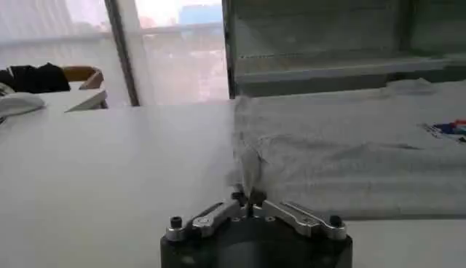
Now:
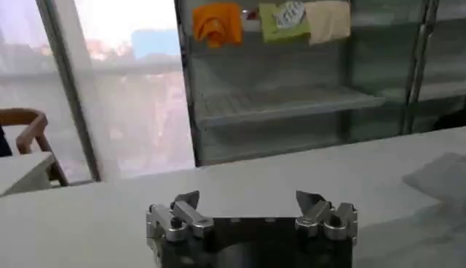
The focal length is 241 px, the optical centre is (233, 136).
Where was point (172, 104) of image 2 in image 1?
[213, 66]
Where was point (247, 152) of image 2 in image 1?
hidden
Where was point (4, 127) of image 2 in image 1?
[70, 83]
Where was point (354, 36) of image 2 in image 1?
out of view
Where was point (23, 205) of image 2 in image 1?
[82, 117]
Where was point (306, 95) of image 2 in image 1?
[353, 57]
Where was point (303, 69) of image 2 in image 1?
[353, 31]
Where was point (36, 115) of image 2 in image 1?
[94, 71]
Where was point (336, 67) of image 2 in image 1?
[392, 28]
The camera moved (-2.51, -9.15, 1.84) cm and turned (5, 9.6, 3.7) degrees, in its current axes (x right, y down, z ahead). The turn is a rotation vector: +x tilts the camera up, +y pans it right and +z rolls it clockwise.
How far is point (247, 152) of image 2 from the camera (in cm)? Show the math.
Same point in image 1: hidden, so can't triangulate
Estimated depth ≈ 149.6 cm
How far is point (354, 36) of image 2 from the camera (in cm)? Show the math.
Same point in image 1: out of view, so can't triangulate
Estimated depth ≈ 131.3 cm
